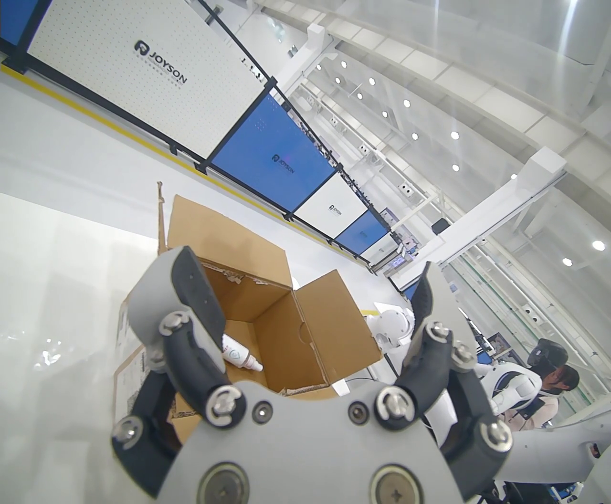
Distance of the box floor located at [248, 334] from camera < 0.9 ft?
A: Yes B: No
B
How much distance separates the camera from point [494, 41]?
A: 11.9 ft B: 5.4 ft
A
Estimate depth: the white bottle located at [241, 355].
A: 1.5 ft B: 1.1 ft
A
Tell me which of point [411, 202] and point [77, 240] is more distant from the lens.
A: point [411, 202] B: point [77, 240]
A
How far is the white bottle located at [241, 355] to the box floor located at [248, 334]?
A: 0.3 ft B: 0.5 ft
A
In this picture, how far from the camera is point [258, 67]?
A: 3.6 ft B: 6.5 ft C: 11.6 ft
B
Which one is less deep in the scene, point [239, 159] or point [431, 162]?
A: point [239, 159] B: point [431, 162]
A
